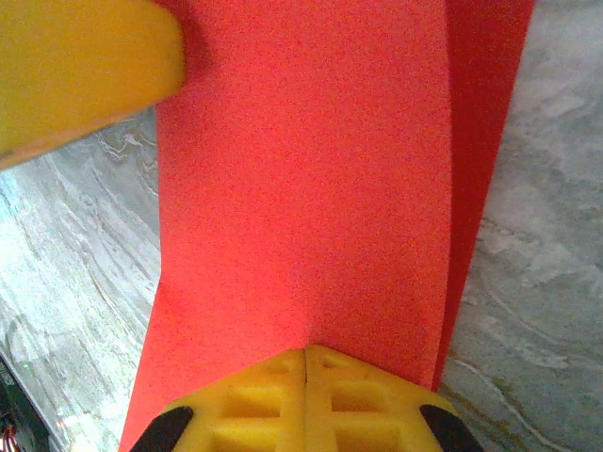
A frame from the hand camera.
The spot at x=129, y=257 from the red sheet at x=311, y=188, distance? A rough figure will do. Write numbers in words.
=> ten centimetres
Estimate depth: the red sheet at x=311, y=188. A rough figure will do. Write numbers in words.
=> eight centimetres
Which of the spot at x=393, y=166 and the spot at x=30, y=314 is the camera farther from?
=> the spot at x=30, y=314
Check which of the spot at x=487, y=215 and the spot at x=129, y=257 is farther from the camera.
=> the spot at x=129, y=257
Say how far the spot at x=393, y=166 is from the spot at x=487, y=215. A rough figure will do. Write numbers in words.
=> two centimetres
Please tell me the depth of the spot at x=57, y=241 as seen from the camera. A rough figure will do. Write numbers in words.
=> twenty centimetres
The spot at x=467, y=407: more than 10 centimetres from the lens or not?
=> no
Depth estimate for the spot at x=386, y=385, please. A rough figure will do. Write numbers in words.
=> seven centimetres
